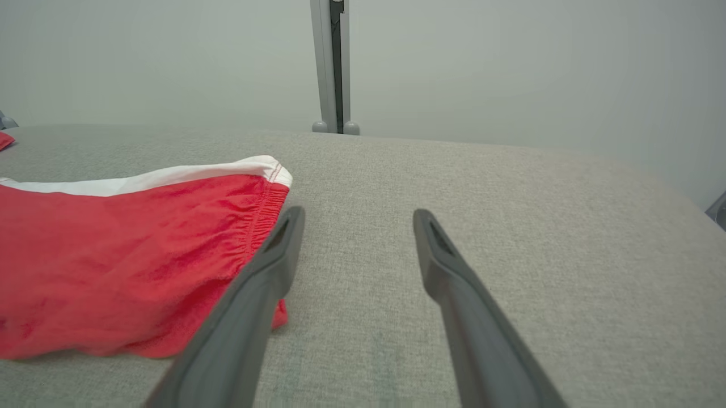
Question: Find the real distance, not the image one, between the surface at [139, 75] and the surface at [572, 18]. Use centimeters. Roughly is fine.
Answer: Close to 92 centimeters.

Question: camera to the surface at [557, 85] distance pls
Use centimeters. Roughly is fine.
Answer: 54 centimeters.

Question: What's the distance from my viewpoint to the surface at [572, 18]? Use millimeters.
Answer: Roughly 469 millimeters.

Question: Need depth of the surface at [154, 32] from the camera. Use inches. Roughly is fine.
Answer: The surface at [154, 32] sits about 22 inches away.

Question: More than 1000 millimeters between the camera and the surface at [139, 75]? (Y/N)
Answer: N.

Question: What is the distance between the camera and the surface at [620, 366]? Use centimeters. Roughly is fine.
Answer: The surface at [620, 366] sits about 15 centimeters away.

